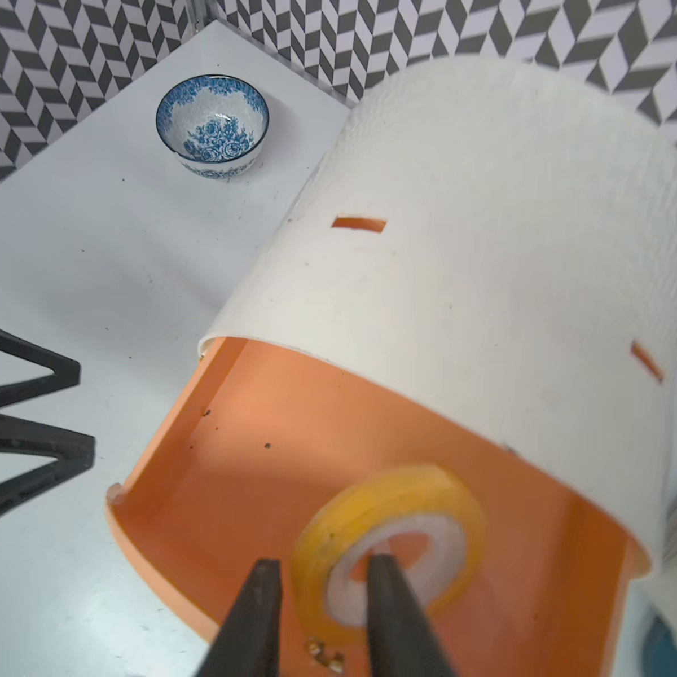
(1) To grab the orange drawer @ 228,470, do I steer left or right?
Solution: Left.
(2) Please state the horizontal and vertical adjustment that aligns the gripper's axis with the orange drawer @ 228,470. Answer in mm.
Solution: Left by 35 mm, then down by 40 mm.
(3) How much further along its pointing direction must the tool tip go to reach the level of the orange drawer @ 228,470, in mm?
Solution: Around 75 mm.
